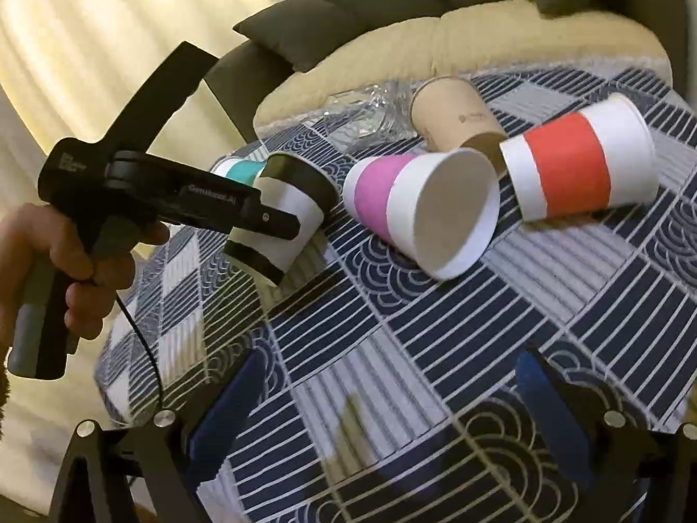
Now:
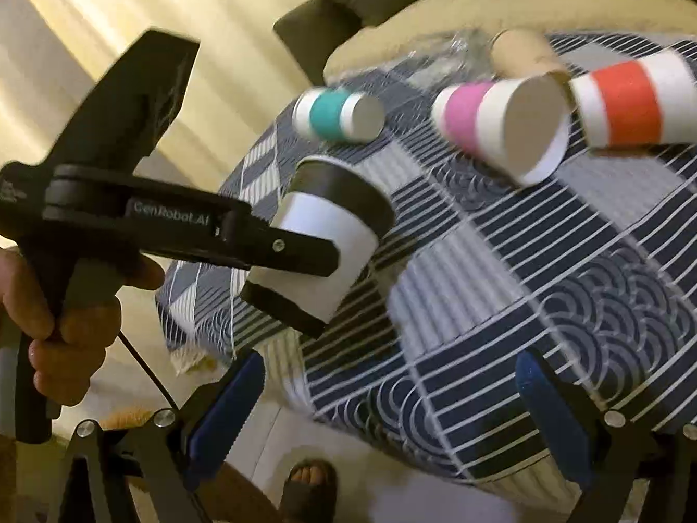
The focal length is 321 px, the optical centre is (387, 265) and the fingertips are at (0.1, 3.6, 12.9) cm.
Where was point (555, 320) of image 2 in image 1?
[481, 443]
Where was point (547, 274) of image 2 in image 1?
[475, 386]
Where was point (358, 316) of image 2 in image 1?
[276, 432]
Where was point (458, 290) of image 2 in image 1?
[374, 409]
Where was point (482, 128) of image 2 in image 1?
[392, 220]
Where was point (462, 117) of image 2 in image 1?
[373, 201]
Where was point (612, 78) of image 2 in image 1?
[548, 140]
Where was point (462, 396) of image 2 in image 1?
out of view
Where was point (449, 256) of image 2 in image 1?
[365, 369]
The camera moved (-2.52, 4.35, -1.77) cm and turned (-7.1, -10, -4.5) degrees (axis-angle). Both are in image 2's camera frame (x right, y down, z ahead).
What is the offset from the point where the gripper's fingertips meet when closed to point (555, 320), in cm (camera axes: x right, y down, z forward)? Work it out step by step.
Same point in image 1: (481, 443)
Lens distortion: too large to triangulate
Depth ≈ 14.9 cm
Right of the camera ≈ 8.7 cm
Down from the camera ≈ 2.9 cm
From the fingertips = (right, down, depth) − fingertips = (8.7, 2.9, 14.9) − (0.1, 3.6, 12.9) = (8.6, -0.7, 2.0) cm
Between the fingers? no
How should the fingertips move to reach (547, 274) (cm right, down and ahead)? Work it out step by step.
Same point in image 1: (475, 386)
Lens distortion: too large to triangulate
Depth ≈ 16.6 cm
Right of the camera ≈ 9.1 cm
Down from the camera ≈ 0.5 cm
From the fingertips = (right, down, depth) − fingertips = (9.1, 0.5, 16.6) − (0.1, 3.6, 12.9) = (9.0, -3.1, 3.7) cm
Between the fingers? no
